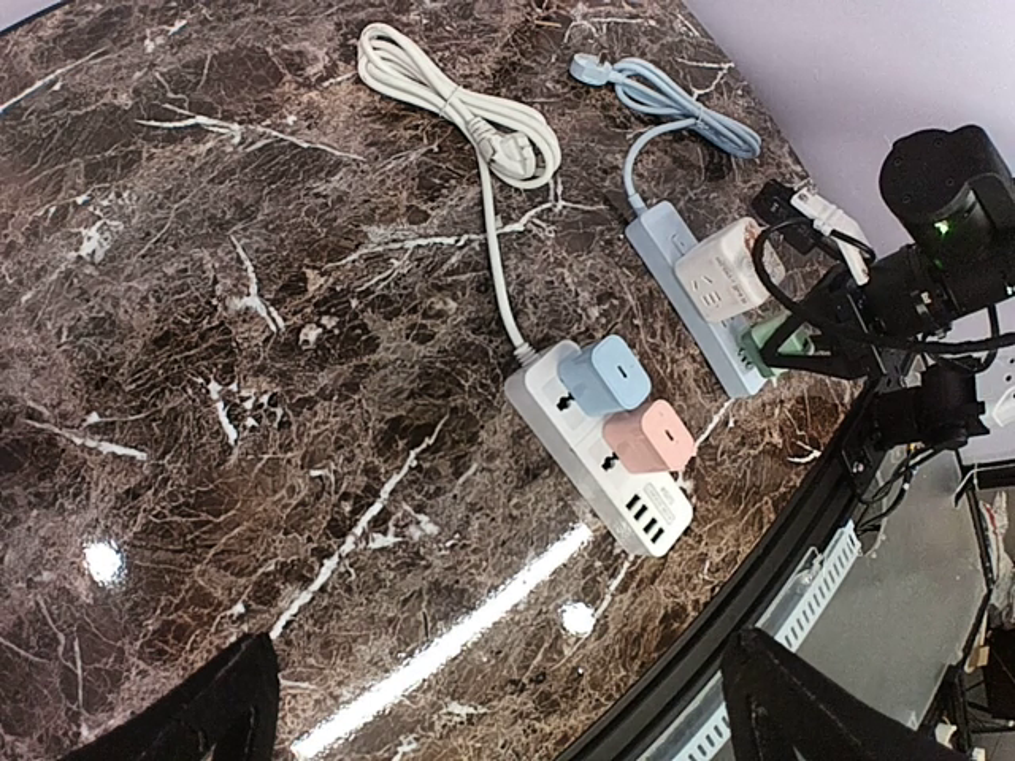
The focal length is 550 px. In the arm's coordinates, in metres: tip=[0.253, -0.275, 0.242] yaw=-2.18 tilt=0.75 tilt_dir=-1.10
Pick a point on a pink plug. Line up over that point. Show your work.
Pink plug: at (651, 436)
Where the gripper would land: (347, 558)
Gap right in the picture ≈ 0.161 m
Gap up in the picture ≈ 0.068 m
Picture right, in the arm's axes = (cos(yaw), sin(yaw)) = (cos(-2.18), sin(-2.18)) = (-0.572, -0.820)
Picture up, in the arm's axes = (-sin(yaw), cos(yaw)) = (0.820, -0.572)
Move = gap right × picture right + gap up × picture up = 0.161 × (-0.572, -0.820) + 0.068 × (0.820, -0.572) = (-0.036, -0.171) m
Goal = tip + move = (0.253, -0.275) + (-0.036, -0.171) = (0.217, -0.446) m
Distance to move = √((-0.036)² + (-0.171)²) = 0.175 m
Lined up before the move (within 0.02 m)? 0.175 ≥ 0.02, so no
